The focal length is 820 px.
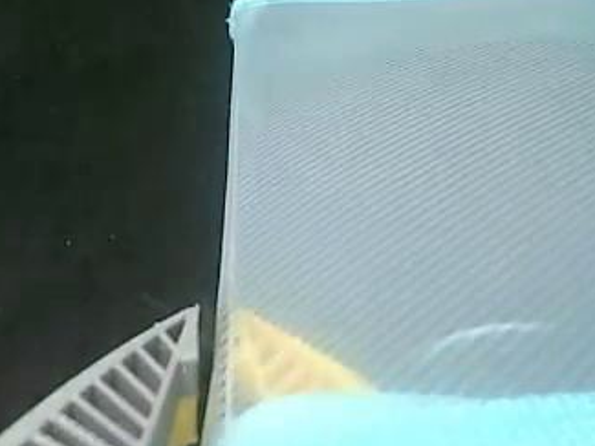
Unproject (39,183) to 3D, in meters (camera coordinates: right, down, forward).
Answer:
(-0.095, -0.014, 0.306)

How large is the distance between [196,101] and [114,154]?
36mm

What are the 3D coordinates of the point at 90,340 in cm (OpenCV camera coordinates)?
(-7.3, 4.2, 29.4)

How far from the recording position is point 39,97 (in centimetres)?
31.2

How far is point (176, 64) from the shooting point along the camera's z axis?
12.15 inches

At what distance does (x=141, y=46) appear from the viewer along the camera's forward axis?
31.1cm

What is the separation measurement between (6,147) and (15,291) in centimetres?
5.4

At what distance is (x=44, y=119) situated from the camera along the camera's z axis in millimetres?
310

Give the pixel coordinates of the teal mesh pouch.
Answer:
[515,240]

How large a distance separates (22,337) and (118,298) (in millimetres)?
36

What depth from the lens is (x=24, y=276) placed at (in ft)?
0.989

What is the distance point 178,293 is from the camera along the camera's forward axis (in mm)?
294

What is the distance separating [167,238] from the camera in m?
0.299

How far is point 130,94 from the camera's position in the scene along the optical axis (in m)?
0.308
